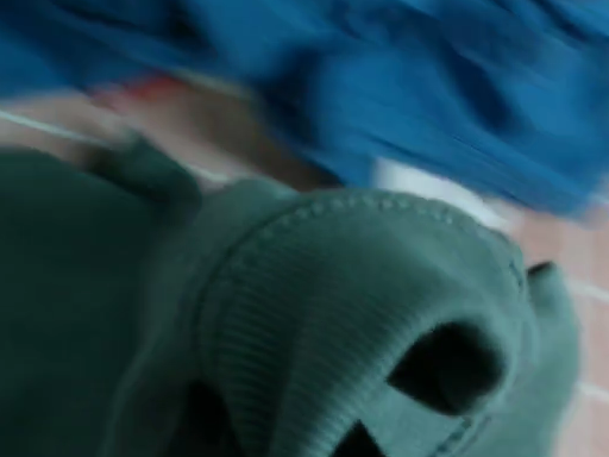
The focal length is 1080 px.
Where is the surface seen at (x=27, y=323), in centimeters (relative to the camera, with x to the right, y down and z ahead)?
(-9.8, 3.4, 37.8)

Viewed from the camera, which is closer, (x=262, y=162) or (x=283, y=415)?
(x=283, y=415)

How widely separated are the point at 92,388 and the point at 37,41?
13.6 centimetres

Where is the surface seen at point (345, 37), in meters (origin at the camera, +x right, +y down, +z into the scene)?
(0.014, -0.066, 0.373)

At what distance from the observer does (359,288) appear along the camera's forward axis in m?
0.10

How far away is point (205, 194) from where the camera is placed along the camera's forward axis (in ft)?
1.38

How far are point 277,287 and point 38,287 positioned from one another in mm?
293

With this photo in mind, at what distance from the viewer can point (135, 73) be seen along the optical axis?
0.42 metres

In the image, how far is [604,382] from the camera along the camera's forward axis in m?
0.45

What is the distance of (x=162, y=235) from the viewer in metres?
0.40

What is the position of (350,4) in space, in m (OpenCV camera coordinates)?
(0.015, -0.074, 0.356)

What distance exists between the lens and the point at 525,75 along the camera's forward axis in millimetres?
382

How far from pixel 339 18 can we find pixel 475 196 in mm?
95

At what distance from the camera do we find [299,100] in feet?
1.27

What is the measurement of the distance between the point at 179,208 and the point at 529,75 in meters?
0.14

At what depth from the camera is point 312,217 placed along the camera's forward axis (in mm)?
109

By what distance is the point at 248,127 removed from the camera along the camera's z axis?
0.44m

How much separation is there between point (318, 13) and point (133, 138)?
0.339ft

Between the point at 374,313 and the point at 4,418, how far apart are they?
29.1 cm

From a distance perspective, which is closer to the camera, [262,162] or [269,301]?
[269,301]
